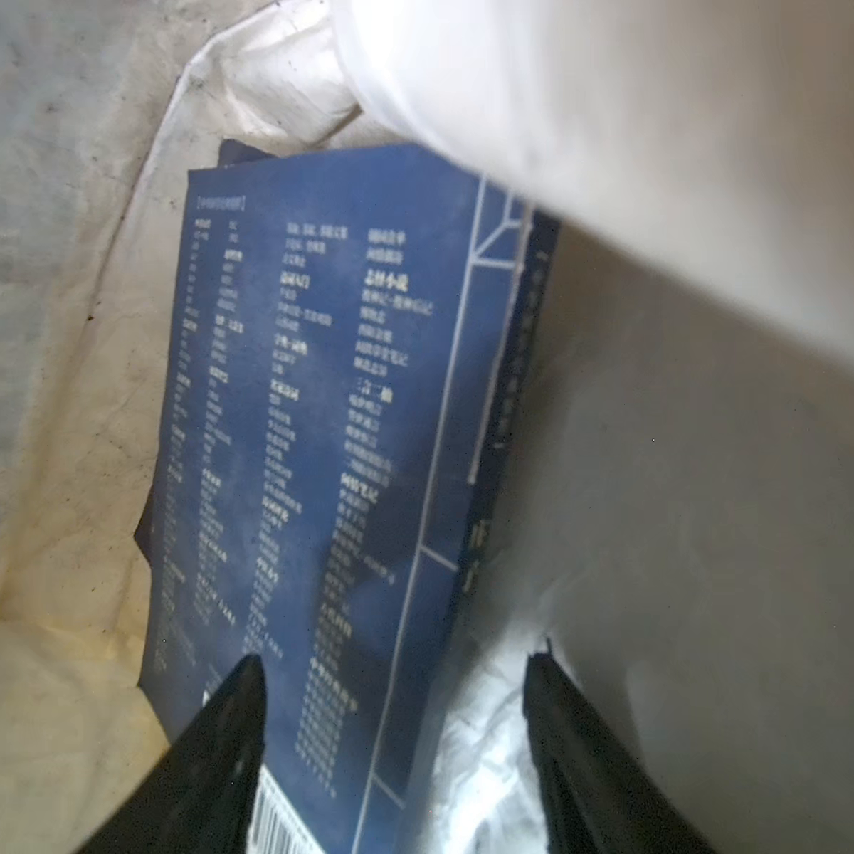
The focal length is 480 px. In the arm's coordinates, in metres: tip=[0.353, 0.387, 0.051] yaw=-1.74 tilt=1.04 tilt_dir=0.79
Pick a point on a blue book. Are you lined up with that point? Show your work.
Blue book: at (318, 414)
Going straight down, the gripper lands at: (406, 687)
Offset right in the picture ≈ -0.022 m
Offset up in the picture ≈ 0.051 m
Picture right, in the arm's axes = (cos(yaw), sin(yaw)) = (cos(-1.74), sin(-1.74)) = (-0.168, -0.986)
Picture up, in the arm's axes = (-sin(yaw), cos(yaw)) = (0.986, -0.168)
Move = offset right * picture right + offset up * picture up = -0.022 * (-0.168, -0.986) + 0.051 * (0.986, -0.168) = (0.054, 0.013) m
New position = tip + move = (0.353, 0.387) + (0.054, 0.013) = (0.407, 0.400) m
Distance to move = sqrt(0.054^2 + 0.013^2) = 0.056 m
Lined up (within 0.02 m)? 0.056 >= 0.02, so no
